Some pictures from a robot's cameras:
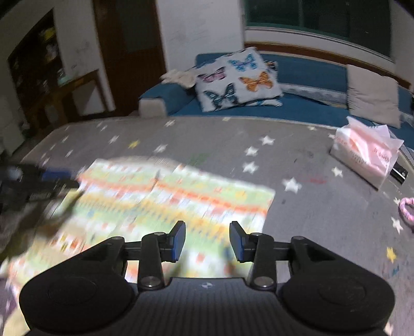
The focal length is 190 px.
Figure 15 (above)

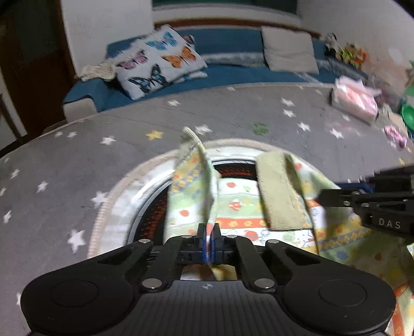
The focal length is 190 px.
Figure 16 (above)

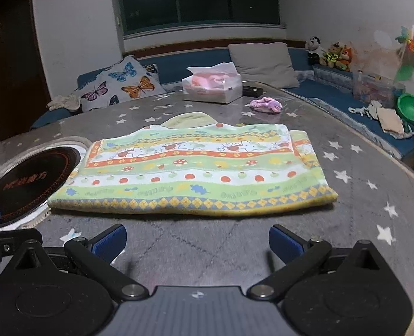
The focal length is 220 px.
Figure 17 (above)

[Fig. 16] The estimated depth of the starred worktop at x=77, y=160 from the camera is 25.7 cm.
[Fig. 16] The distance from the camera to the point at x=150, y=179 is 23.1 cm.
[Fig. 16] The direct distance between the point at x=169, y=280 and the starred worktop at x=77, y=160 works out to 28.4 cm.
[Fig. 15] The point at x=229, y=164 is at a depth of 31.1 cm.
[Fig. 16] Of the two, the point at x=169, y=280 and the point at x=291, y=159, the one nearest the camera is the point at x=169, y=280.
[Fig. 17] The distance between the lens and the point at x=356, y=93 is 141.1 cm.
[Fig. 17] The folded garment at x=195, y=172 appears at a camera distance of 22.3 cm.
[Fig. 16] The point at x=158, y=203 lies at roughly 21.1 cm from the camera.
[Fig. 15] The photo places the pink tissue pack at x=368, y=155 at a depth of 23.1 cm.
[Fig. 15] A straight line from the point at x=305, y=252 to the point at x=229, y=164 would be 24.6 cm long.
